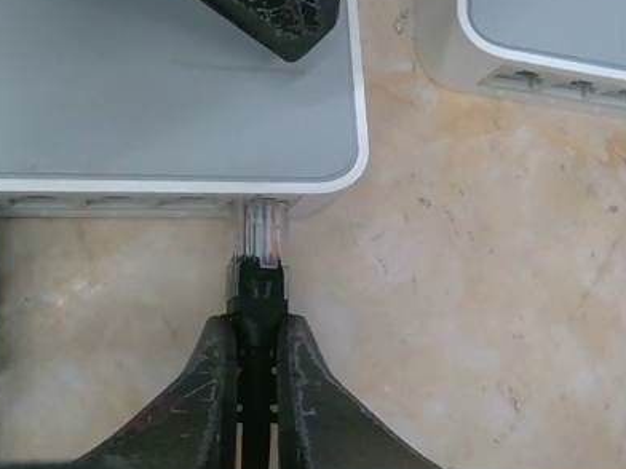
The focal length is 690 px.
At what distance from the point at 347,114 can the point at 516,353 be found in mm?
75

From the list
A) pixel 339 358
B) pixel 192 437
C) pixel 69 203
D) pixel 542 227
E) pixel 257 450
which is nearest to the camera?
pixel 192 437

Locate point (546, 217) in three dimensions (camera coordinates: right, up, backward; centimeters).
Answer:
(6.1, 0.4, -18.3)

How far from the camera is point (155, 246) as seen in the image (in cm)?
15.1

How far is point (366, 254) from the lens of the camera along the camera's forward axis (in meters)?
0.166

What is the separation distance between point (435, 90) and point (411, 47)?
1.3 cm

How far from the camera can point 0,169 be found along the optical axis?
0.405 ft

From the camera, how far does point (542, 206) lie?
183 mm

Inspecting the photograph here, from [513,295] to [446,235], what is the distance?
23mm

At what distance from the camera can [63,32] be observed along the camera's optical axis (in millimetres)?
131

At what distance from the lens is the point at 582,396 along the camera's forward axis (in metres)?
0.177

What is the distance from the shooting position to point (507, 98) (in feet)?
0.602

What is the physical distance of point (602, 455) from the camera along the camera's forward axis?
6.93 inches

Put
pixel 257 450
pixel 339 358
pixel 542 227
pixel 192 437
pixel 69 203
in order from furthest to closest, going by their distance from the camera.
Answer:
1. pixel 542 227
2. pixel 339 358
3. pixel 69 203
4. pixel 257 450
5. pixel 192 437

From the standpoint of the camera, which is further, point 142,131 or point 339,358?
point 339,358

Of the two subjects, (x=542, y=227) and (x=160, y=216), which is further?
(x=542, y=227)

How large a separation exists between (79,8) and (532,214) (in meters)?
0.120

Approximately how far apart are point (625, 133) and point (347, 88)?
93 millimetres

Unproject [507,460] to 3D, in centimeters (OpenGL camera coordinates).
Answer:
(4.7, -5.4, -16.8)

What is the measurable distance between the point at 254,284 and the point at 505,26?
84mm

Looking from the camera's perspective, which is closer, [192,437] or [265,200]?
[192,437]

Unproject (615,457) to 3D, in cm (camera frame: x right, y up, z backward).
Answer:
(7.7, -5.6, -17.7)

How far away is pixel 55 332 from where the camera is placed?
0.465 feet
